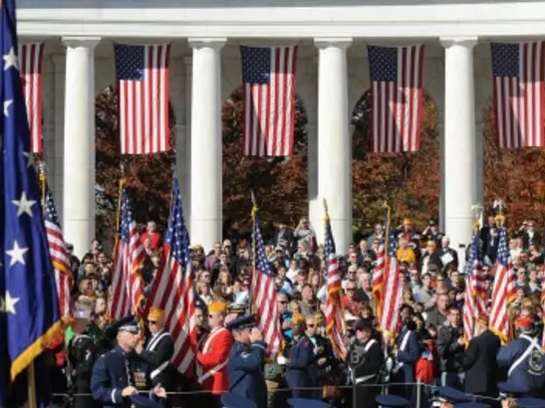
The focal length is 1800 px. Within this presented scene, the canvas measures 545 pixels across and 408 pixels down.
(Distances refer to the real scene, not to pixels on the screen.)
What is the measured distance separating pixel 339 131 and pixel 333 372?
30972 mm

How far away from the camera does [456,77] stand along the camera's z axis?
6397 cm

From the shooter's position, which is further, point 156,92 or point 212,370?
point 156,92

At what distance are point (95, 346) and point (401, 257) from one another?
19.9 m

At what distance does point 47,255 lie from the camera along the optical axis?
1488 cm

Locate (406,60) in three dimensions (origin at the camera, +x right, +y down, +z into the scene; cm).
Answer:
(467, -504, 6322)

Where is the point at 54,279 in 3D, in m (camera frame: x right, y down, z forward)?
(-1.81, 0.62, 14.94)

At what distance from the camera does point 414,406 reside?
33.6 m

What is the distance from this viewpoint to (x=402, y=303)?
37031mm

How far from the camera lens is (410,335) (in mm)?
34581

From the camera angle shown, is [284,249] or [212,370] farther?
[284,249]

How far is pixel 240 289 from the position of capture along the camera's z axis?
42.7 meters

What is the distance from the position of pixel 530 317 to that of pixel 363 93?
1426 inches

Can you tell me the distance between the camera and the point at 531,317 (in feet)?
111

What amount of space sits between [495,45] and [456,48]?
60.2 inches

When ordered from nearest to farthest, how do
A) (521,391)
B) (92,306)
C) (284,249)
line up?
(521,391), (92,306), (284,249)

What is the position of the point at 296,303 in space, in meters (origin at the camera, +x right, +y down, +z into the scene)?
(0.53, 2.21, 40.14)

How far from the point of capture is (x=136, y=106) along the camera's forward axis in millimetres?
61551

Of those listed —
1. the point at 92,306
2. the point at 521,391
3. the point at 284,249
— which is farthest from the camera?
the point at 284,249

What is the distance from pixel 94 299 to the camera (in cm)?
3591

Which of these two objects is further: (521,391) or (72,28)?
(72,28)

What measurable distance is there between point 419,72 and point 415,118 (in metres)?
1.74

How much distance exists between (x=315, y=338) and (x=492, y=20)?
3230 centimetres
